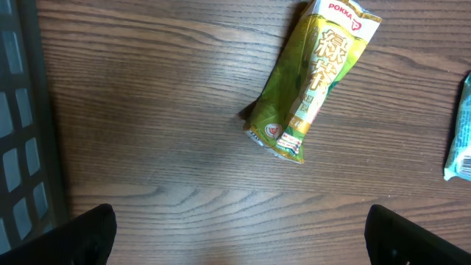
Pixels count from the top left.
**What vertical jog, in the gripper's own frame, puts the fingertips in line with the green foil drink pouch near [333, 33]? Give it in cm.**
up 6.1 cm

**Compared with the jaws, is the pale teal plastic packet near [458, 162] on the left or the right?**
right

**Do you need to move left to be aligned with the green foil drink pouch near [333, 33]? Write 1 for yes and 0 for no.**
0

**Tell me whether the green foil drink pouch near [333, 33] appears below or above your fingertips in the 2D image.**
above

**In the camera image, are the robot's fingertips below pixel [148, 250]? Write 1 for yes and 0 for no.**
0

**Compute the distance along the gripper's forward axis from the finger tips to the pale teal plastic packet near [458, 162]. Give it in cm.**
15.9 cm

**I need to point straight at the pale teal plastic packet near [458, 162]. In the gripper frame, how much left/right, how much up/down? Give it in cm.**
right 25.5 cm; down 7.7 cm

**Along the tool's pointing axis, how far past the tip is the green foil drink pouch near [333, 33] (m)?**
0.115 m

